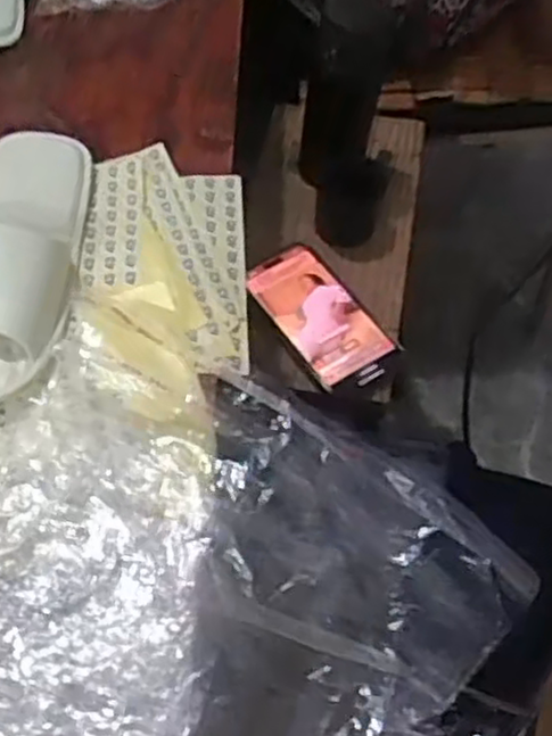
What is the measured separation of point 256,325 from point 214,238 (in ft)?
0.528

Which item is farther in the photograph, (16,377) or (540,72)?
(540,72)

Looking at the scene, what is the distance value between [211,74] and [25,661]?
18.44 inches

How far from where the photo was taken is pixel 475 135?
3.469 feet

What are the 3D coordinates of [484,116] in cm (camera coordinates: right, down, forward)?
(23.7, -28.8, 103.6)

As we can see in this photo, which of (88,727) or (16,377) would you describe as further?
(16,377)

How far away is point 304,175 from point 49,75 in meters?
0.281

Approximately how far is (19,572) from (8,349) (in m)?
0.142

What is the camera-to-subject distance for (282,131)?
2.986ft

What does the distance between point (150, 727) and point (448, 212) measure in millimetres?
1282

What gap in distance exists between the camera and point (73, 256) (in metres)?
0.555

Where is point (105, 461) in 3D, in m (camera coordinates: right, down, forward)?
(-0.096, 0.052, 0.455)

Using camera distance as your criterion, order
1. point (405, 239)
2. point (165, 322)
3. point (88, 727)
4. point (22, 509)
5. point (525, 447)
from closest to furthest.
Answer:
point (88, 727), point (22, 509), point (165, 322), point (405, 239), point (525, 447)

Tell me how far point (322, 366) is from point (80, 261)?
9.97 inches

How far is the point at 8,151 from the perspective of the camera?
596 mm

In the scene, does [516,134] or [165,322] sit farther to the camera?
[516,134]

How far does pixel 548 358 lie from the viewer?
1.473 meters

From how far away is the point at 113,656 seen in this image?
1.336 ft

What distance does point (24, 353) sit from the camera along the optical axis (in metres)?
0.495

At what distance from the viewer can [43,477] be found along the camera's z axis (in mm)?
454

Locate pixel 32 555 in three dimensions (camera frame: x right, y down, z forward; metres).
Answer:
(-0.132, 0.102, 0.433)

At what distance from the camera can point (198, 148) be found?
625mm

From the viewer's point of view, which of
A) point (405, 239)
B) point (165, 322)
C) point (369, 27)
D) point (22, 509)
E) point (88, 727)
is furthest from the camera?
point (369, 27)
